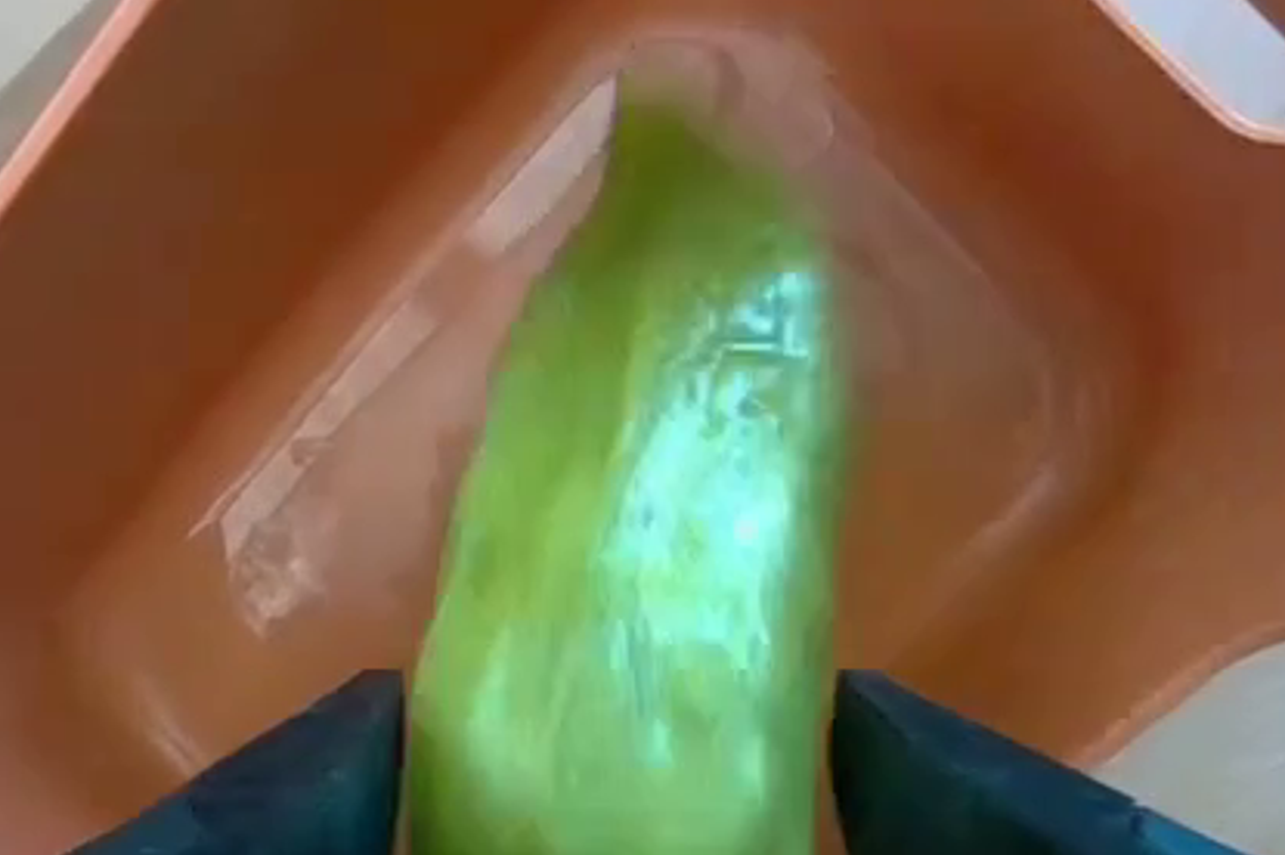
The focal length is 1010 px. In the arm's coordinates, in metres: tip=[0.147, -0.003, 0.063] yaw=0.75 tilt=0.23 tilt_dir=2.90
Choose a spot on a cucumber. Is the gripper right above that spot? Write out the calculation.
Cucumber: pixel (620, 686)
Spot straight below the gripper: (587, 717)
Gap right in the image ~ 0.003 m
Gap up in the image ~ 0.009 m
Image right, in the arm's axes = (cos(yaw), sin(yaw)) = (cos(0.75), sin(0.75)) = (0.732, 0.682)
Image up, in the arm's axes = (-sin(yaw), cos(yaw)) = (-0.682, 0.732)
Move = gap right * image right + gap up * image up = 0.003 * (0.732, 0.682) + 0.009 * (-0.682, 0.732) = (-0.004, 0.009) m
New position = tip + move = (0.147, -0.003) + (-0.004, 0.009) = (0.143, 0.006) m
Distance to move = sqrt((-0.004)**2 + 0.009**2) = 0.010 m
Lined up (within 0.02 m)? 0.010 < 0.02, so yes
